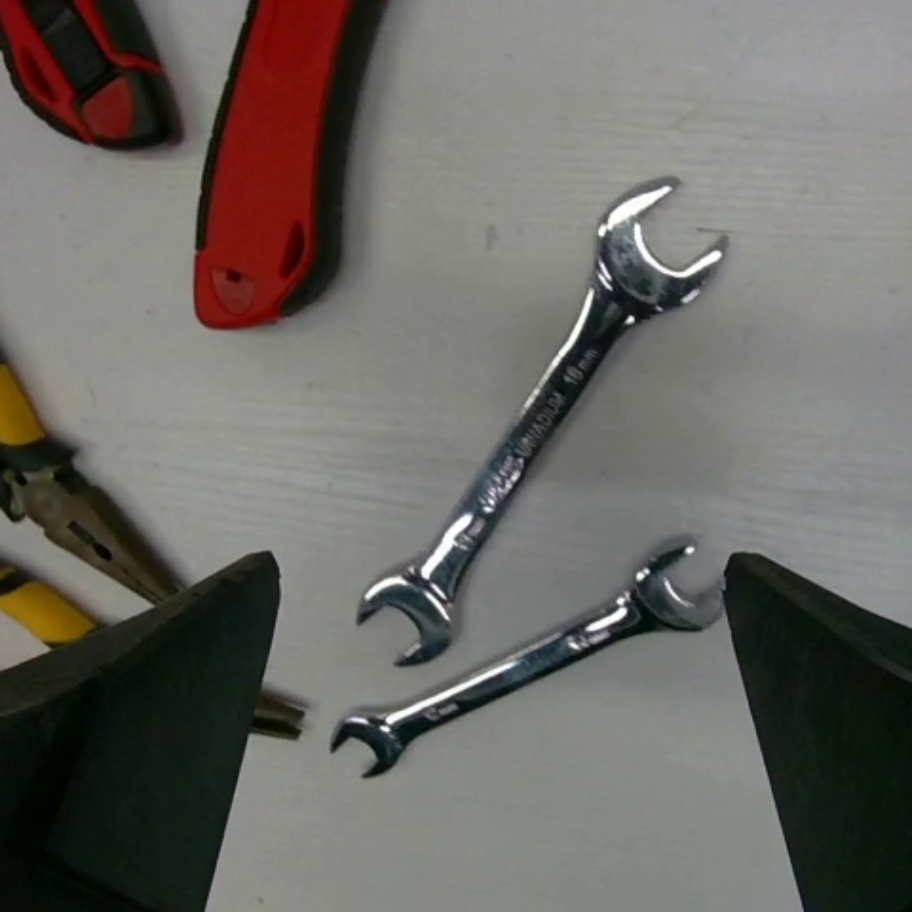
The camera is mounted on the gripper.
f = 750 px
Distance from the fingertips to the red-and-black-handled knife at pixel 266,257: 12 centimeters.
The side-to-side move that centers the gripper on the smaller wrench at pixel 652,603 is 5 centimeters to the right.
With the gripper as reference, the yellow pliers at pixel 18,466 sit to the left.
The left/right displacement of the bigger wrench at pixel 635,285 relative to the tool tip is 4 centimeters to the right.
The remaining forward travel before the fingers are even with the bigger wrench at pixel 635,285 is 10 centimeters.
